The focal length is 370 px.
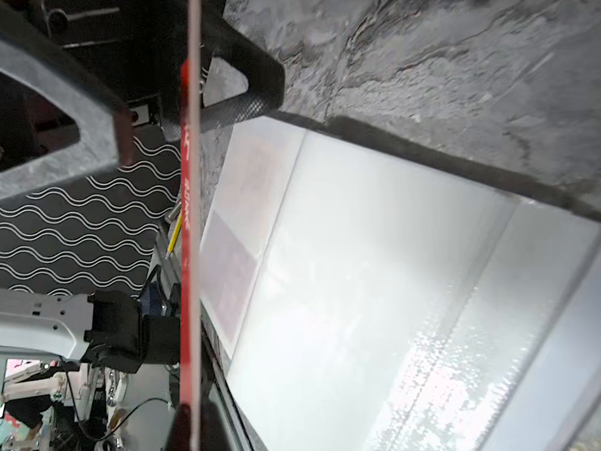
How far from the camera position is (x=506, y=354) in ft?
0.655

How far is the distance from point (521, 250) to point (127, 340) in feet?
1.342

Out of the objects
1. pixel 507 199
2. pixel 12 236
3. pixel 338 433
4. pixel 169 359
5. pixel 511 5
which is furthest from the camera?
pixel 12 236

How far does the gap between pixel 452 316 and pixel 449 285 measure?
14 mm

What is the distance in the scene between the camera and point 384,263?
248mm

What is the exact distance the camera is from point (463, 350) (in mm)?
211

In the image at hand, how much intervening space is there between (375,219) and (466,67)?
9.3 centimetres

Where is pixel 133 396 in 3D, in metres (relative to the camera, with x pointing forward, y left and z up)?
(0.711, 0.343, -0.330)

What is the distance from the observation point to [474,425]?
0.207 m

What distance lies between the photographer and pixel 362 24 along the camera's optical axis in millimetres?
314

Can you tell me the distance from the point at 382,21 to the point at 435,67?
0.227 feet

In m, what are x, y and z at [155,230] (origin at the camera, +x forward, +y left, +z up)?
(0.740, 0.309, -0.010)

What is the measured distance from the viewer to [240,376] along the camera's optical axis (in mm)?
349

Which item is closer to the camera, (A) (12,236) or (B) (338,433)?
(B) (338,433)

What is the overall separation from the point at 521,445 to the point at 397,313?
0.235 feet

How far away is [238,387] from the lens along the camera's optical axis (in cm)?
35.1

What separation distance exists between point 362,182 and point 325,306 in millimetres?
85

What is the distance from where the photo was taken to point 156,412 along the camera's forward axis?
0.580 m

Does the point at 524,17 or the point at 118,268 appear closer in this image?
the point at 524,17

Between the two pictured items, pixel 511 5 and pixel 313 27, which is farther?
pixel 313 27

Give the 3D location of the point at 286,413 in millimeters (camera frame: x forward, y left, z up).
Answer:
(298, 14, -135)

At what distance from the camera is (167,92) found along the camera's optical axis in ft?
0.548

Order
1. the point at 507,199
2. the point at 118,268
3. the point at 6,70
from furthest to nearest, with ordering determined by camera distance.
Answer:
the point at 118,268, the point at 507,199, the point at 6,70
